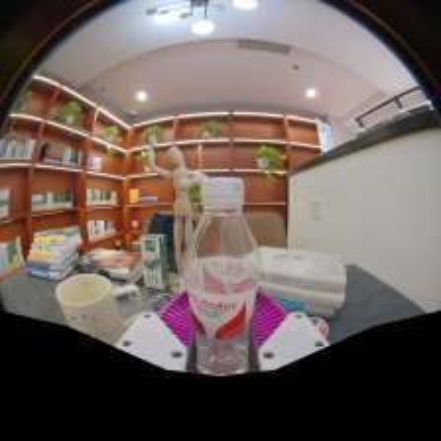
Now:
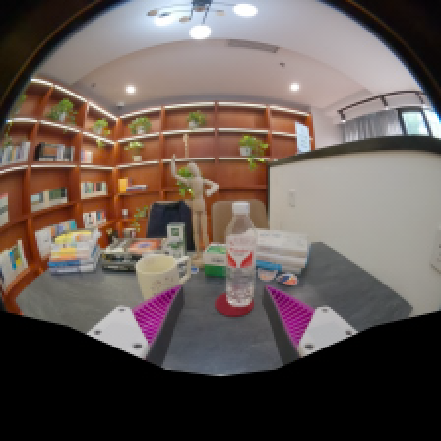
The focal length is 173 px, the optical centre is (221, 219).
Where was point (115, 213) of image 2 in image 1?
[124, 224]
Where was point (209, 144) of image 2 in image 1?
[225, 156]
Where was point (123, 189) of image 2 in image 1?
[133, 200]
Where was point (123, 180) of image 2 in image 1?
[133, 190]
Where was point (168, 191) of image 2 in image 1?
hidden
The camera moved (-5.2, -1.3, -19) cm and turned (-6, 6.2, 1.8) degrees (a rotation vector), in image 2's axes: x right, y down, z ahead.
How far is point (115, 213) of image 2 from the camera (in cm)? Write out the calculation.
In image 1: (124, 224)
Lens distortion: too large to triangulate
Estimated depth ≈ 241.9 cm
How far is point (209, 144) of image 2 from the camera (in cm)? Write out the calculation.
In image 1: (225, 156)
Lens distortion: too large to triangulate
Estimated depth ≈ 237.0 cm
